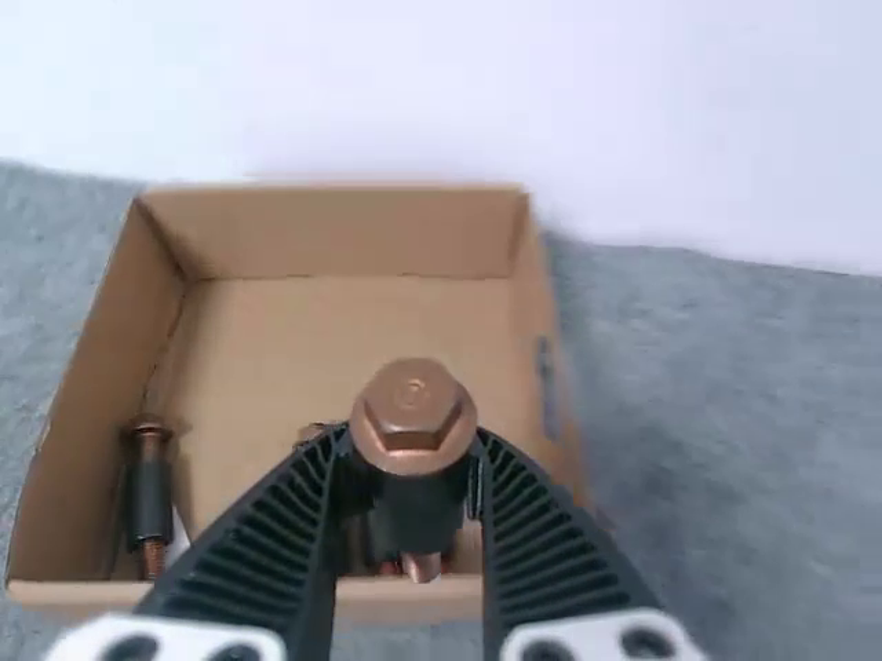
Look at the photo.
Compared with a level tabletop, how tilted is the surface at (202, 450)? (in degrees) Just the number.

2

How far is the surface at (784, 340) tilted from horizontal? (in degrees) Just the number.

0

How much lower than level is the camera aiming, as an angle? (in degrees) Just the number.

54

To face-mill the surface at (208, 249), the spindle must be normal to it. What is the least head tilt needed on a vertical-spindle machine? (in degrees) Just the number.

82

